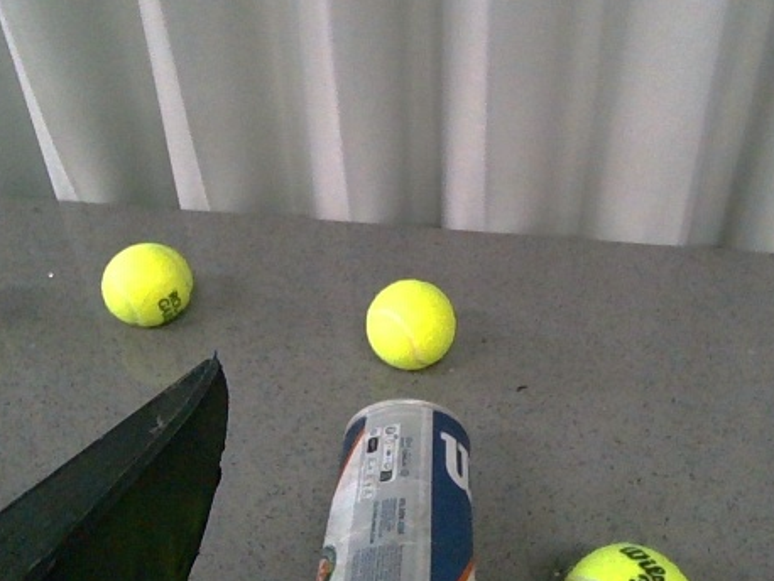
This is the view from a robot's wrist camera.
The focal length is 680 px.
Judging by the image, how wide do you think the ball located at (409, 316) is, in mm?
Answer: 69 millimeters
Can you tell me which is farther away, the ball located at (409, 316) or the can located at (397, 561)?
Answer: the ball
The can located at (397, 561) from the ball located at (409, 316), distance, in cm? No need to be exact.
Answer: 21 centimeters
